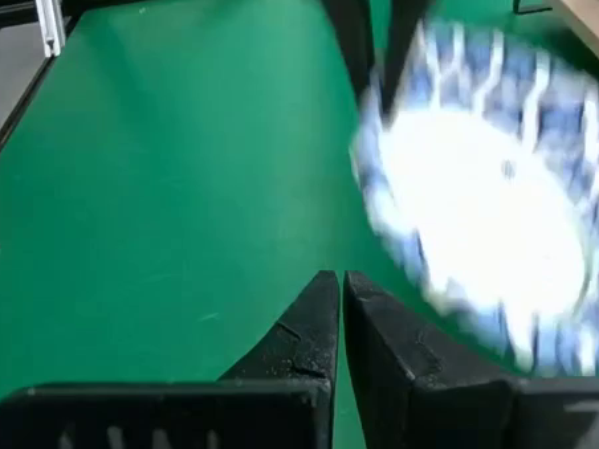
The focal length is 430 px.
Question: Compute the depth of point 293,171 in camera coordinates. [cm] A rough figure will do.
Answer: I'd say 33 centimeters.

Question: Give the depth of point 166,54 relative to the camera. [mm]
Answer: Its depth is about 484 millimeters.

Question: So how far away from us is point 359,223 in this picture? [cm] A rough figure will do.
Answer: Depth: 29 centimeters.

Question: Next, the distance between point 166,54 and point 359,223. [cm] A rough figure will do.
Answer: Approximately 33 centimeters.

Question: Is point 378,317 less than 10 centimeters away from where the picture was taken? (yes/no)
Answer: yes

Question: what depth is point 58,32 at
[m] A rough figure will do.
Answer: Point 58,32 sits about 0.54 meters away.

